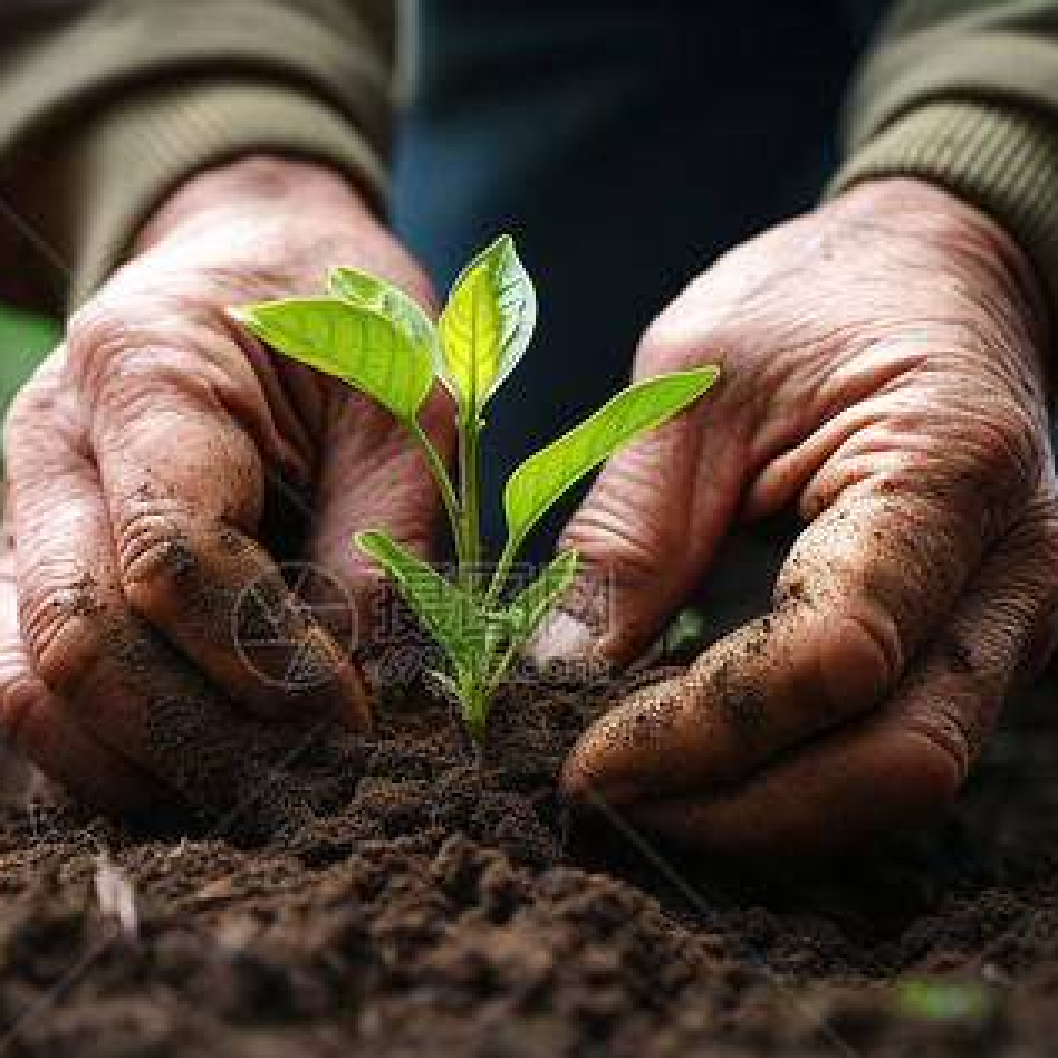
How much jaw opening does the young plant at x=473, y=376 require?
7.2 cm
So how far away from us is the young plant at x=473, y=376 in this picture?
32.3 cm
